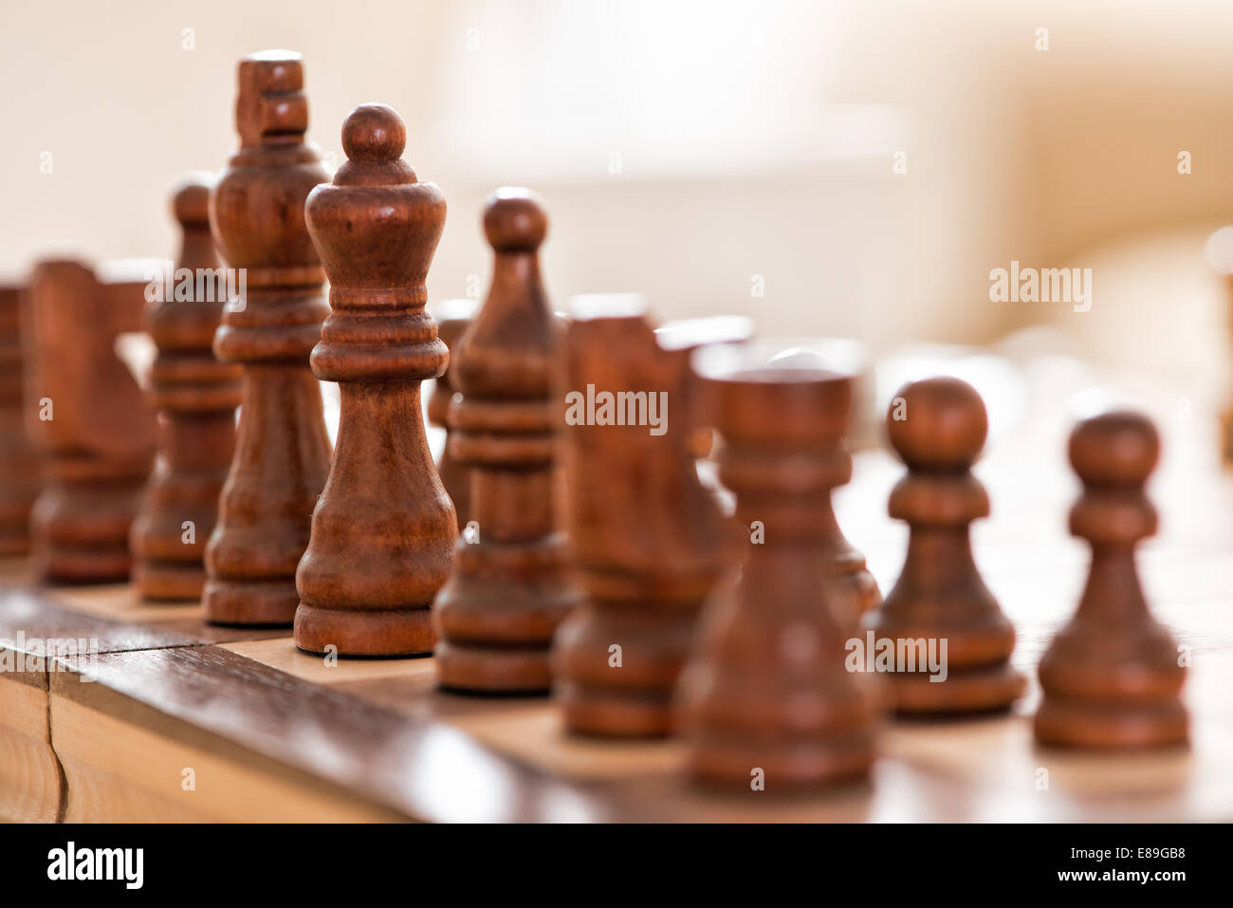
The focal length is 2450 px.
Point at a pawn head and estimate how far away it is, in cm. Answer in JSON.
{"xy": [937, 423], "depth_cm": 33.4}
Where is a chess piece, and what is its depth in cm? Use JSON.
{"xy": [266, 352], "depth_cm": 40.4}
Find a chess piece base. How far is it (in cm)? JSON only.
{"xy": [782, 763], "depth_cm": 29.5}
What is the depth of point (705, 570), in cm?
31.7
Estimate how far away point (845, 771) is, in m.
0.30
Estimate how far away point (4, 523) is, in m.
0.51
